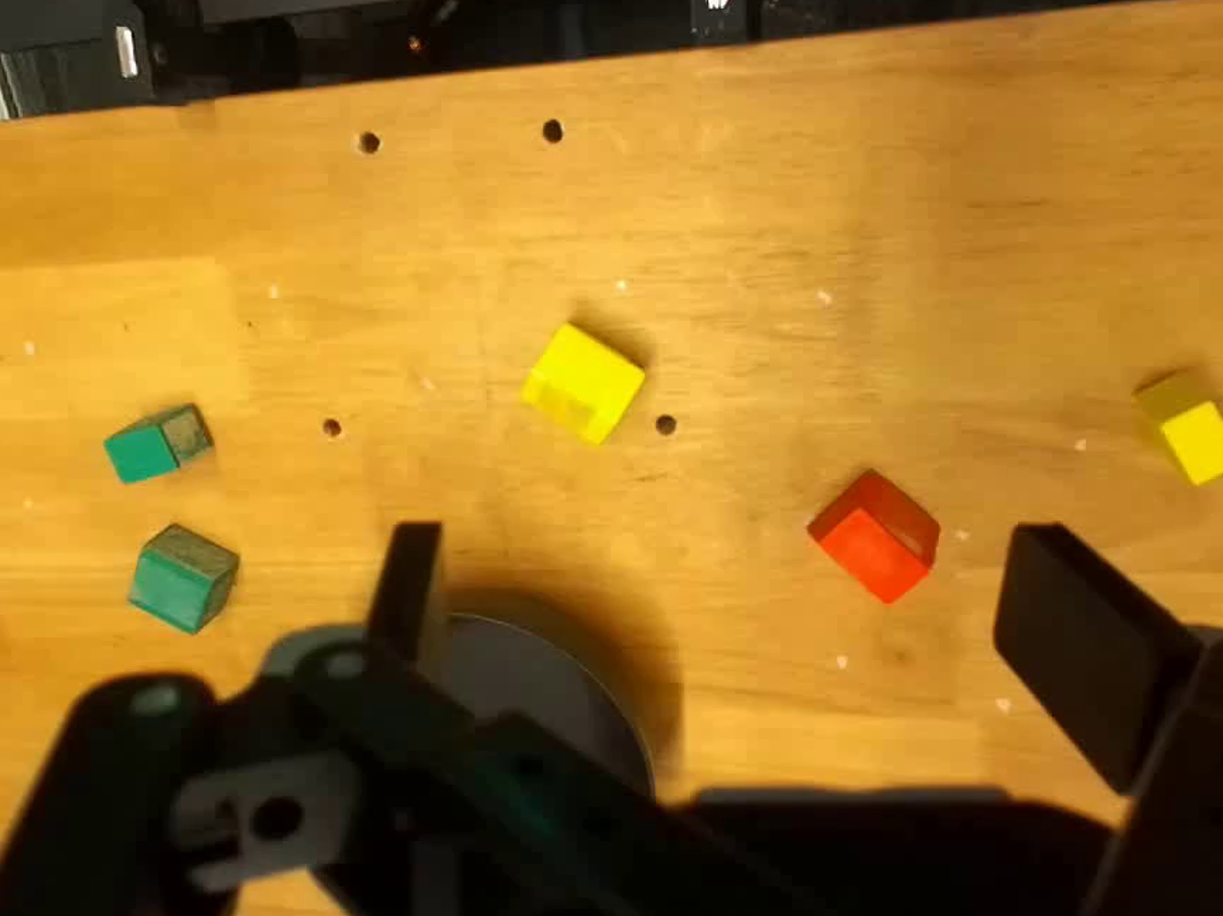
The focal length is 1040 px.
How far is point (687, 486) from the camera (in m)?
0.46
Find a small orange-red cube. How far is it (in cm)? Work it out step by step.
Location: (873, 529)
Opposite edges: (837, 497), (925, 575)
Size in pixels = √((925 - 837)² + (575 - 497)²) = 118 px
Actual size ≈ 4.6 cm
Depth = focal length × actual size / size in pixels = 1040 × 4.6 / 118 = 40.5 cm
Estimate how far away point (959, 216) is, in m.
0.40
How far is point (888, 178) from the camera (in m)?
0.40
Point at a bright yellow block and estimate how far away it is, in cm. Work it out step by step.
Location: (583, 380)
Opposite edges: (540, 358), (624, 411)
Size in pixels = √((624 - 540)² + (411 - 358)²) = 99 px
Actual size ≈ 4.0 cm
Depth = focal length × actual size / size in pixels = 1040 × 4.0 / 99 = 42.0 cm
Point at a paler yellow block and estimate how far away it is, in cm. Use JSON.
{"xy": [1174, 402], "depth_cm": 38.3}
